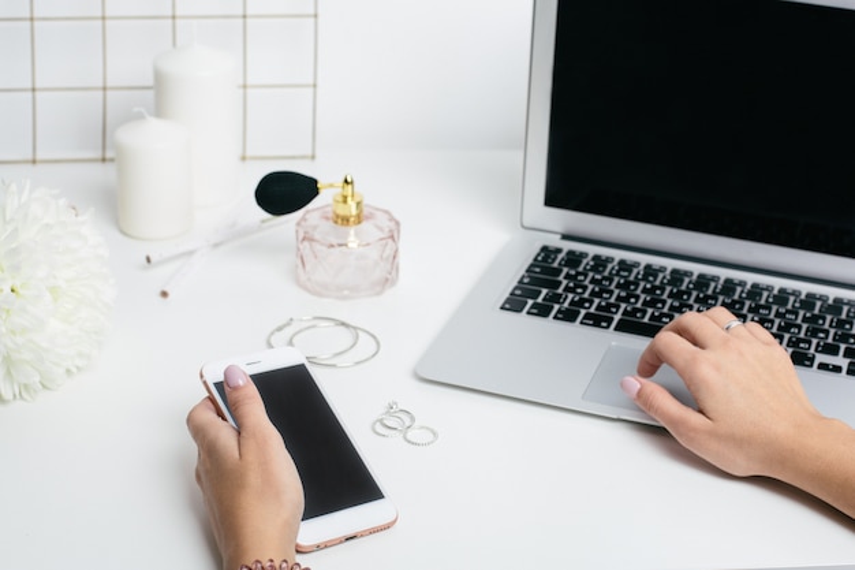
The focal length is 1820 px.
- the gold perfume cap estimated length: 0.03 meters
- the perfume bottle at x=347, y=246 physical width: 0.09 meters
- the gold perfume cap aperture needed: 0.02 meters
